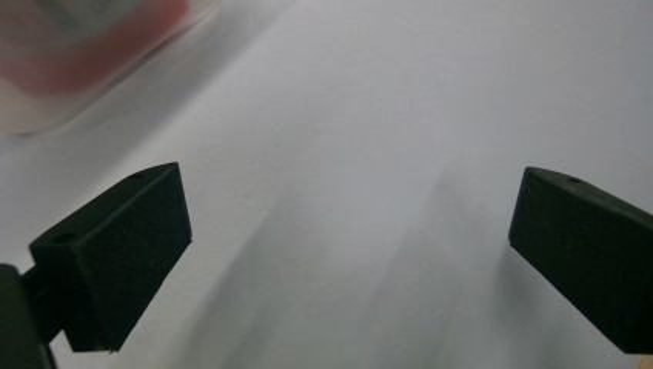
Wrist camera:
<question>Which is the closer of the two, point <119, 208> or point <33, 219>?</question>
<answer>point <119, 208></answer>
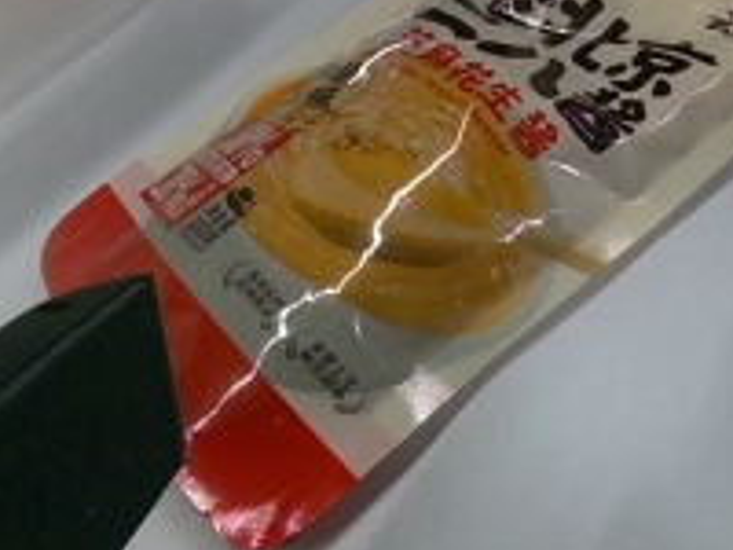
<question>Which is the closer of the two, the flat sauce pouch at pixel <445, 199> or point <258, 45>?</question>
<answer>the flat sauce pouch at pixel <445, 199></answer>
